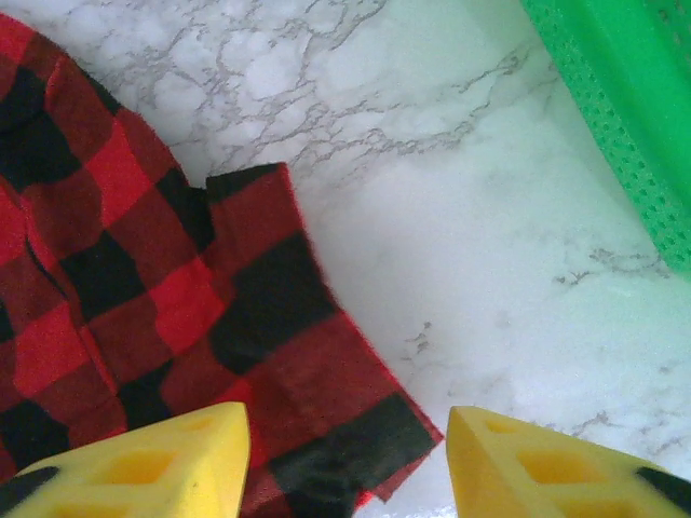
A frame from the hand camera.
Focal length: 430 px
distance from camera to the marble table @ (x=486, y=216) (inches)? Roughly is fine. 8
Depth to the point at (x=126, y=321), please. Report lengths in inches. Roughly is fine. 8
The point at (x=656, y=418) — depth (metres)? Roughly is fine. 0.20
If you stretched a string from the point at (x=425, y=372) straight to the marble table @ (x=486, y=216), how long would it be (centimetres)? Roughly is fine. 8
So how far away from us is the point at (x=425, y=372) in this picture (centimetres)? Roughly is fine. 21
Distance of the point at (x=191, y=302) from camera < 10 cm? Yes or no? no
